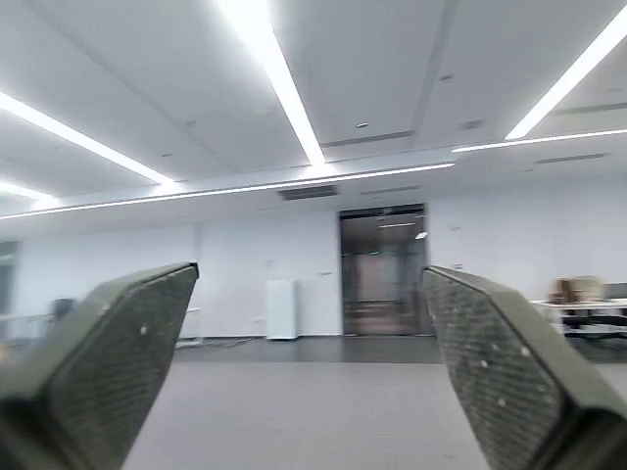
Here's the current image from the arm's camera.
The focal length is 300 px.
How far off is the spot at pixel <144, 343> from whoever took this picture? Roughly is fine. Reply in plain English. From the lens, the spot at pixel <144, 343> is about 0.07 meters away.
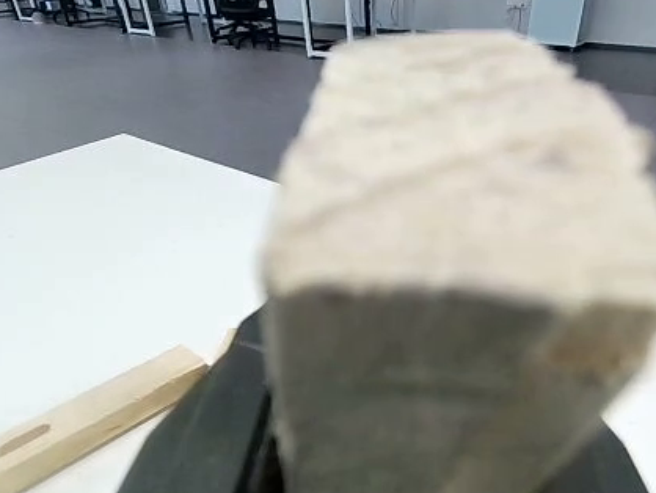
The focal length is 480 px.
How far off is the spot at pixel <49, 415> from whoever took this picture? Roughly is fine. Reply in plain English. From the lens, the spot at pixel <49, 415> is about 0.29 meters away.
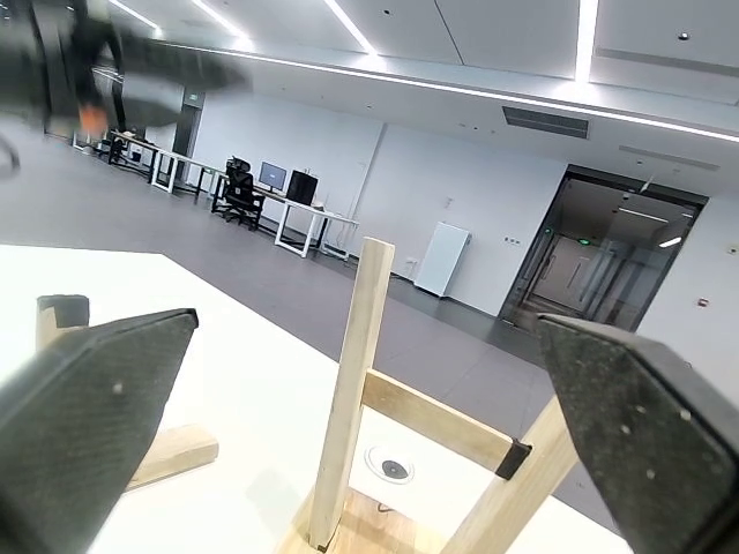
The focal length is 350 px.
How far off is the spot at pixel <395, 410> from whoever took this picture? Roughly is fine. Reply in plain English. From the lens, the spot at pixel <395, 410> is about 0.24 meters away.
